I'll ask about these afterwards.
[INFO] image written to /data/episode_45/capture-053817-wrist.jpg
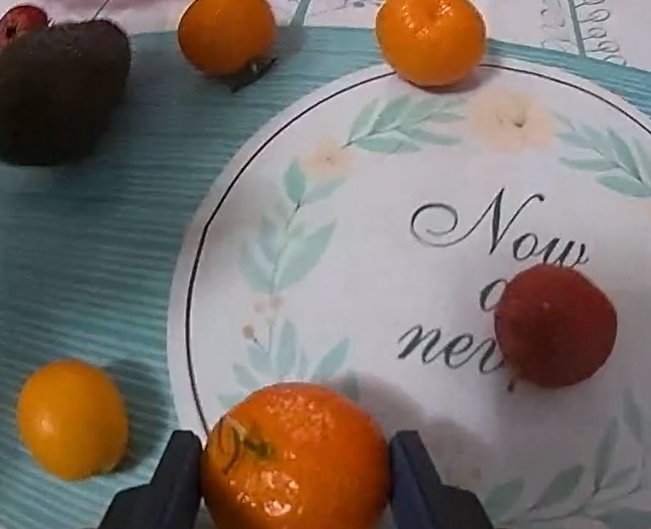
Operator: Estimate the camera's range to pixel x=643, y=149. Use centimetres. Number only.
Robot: 16.8
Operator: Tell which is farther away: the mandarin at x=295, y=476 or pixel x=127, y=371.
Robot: pixel x=127, y=371
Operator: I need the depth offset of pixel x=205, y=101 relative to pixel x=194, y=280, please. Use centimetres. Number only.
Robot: 3.8
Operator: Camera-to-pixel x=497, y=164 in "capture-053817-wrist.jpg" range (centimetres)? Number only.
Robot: 17.3
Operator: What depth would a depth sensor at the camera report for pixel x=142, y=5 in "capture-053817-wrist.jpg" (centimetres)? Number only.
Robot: 25.4
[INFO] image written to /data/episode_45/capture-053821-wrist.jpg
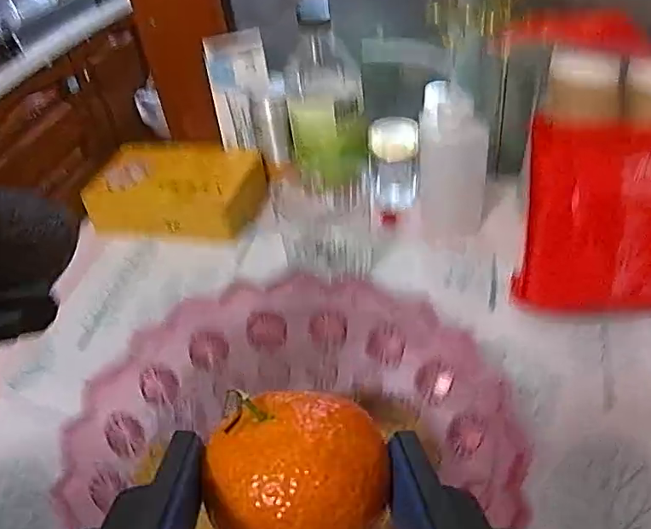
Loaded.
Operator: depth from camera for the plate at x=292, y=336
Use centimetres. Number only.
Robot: 36.8
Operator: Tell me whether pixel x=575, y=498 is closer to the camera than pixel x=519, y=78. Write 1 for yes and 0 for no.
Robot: 1
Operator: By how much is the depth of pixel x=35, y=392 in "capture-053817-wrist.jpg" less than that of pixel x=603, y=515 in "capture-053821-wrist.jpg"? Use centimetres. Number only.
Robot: 15.2
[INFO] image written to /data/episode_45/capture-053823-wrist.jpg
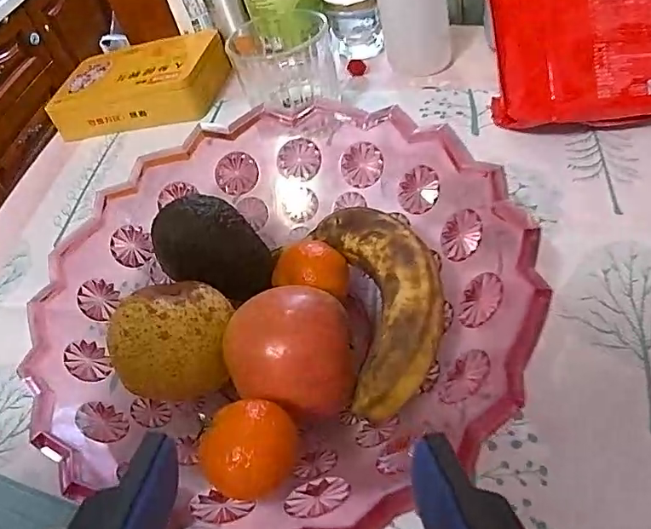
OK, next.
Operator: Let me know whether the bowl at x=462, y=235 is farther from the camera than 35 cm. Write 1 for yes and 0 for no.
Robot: 0
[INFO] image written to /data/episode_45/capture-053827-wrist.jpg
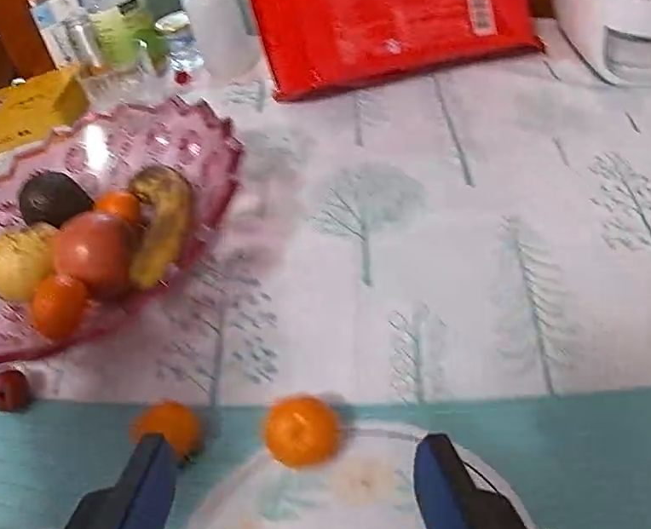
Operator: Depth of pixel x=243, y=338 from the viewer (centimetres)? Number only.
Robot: 34.3
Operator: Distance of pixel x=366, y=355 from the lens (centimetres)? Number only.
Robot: 32.1
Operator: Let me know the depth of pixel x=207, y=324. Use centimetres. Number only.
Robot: 35.5
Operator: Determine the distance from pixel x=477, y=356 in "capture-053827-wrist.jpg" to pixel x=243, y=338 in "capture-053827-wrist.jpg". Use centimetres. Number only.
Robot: 15.3
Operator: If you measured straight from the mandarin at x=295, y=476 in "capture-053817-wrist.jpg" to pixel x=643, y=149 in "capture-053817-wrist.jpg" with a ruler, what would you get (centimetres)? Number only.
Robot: 16.9
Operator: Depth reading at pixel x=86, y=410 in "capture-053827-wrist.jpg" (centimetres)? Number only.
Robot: 32.3
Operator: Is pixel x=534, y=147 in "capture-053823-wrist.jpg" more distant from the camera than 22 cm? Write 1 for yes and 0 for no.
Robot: 1
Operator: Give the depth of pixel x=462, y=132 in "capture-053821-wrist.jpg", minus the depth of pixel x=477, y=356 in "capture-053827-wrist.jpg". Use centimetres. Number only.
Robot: 11.8
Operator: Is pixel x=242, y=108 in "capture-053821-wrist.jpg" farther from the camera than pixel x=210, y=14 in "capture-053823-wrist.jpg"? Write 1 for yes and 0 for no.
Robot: 1
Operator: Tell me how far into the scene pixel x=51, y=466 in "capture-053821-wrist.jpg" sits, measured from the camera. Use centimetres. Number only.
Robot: 34.1
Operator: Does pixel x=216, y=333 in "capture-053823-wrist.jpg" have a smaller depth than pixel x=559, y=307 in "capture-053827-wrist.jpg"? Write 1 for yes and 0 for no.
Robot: 1
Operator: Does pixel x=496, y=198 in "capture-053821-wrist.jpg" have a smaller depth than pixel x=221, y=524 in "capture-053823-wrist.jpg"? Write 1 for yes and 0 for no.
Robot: 0
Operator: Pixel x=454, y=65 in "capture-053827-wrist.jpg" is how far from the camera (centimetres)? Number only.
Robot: 52.0
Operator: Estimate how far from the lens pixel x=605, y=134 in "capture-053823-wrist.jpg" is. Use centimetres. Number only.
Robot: 36.8
